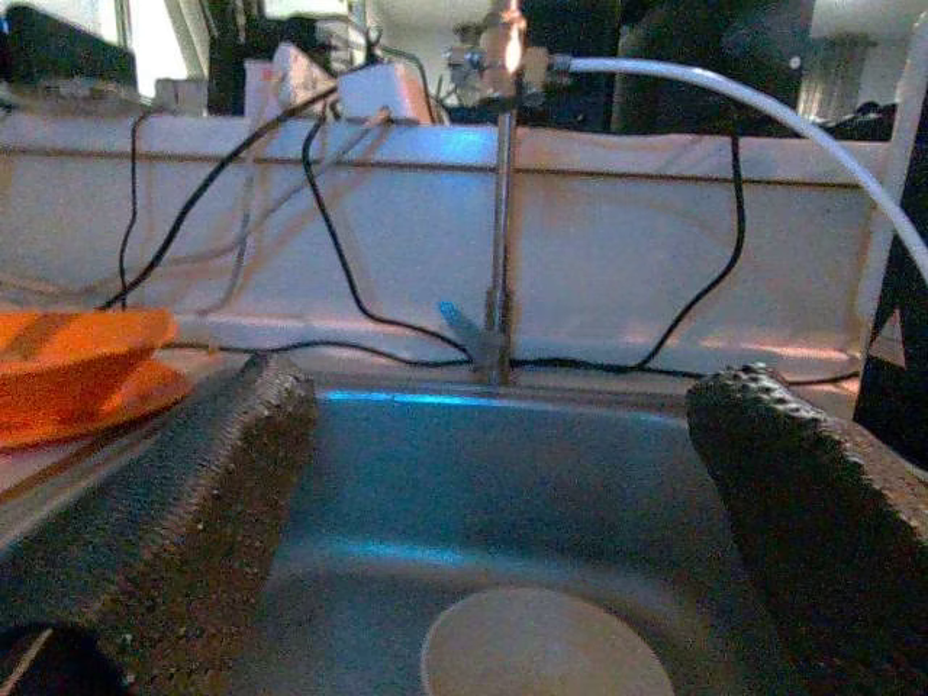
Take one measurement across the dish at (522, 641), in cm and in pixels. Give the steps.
True size: about 15.7 cm
Edges: (425, 641), (644, 641)
Size in pixels = 644 - 425 = 219 px
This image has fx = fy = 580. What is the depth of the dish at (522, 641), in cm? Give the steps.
Distance from the camera = focal length * true size / size in pixels = 580 * 15.7 / 219 = 41.6 cm
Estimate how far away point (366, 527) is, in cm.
53.3
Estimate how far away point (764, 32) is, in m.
0.548
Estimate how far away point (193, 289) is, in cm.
59.3
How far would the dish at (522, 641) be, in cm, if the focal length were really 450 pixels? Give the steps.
Distance from the camera = focal length * true size / size in pixels = 450 * 15.7 / 219 = 32.3 cm
